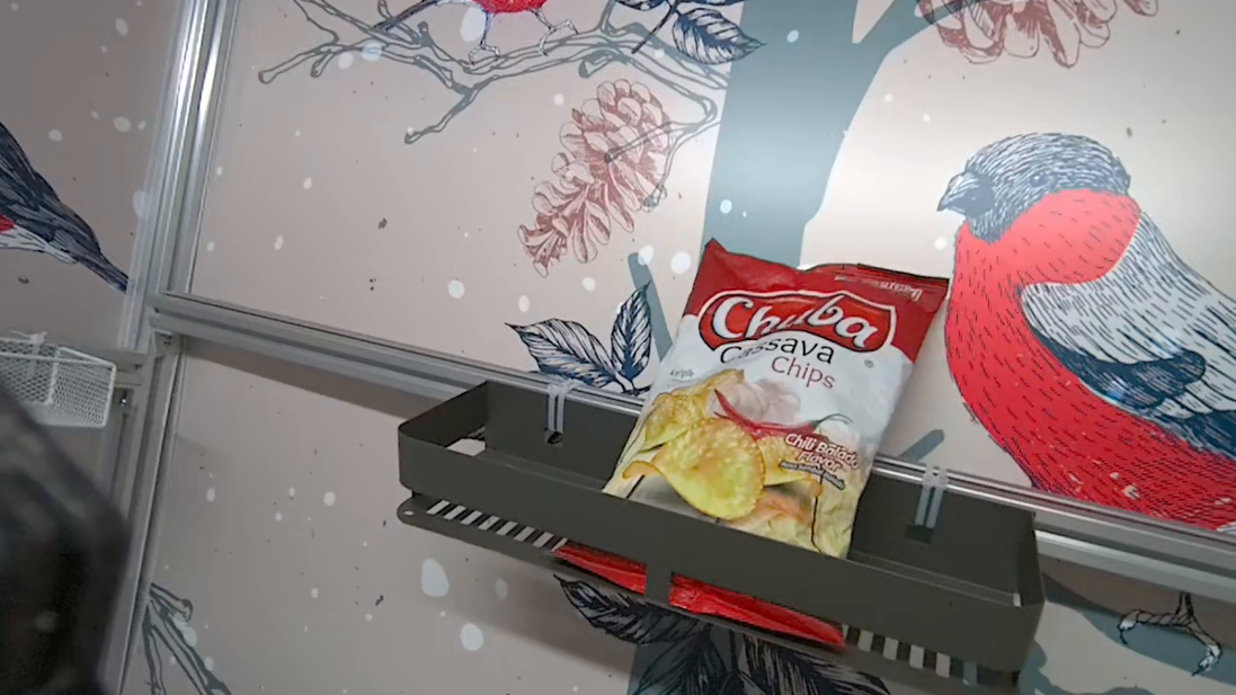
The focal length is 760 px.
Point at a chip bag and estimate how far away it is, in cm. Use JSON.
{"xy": [783, 371], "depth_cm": 49.4}
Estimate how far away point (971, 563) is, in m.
0.497
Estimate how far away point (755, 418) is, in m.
0.479
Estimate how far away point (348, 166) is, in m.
0.730
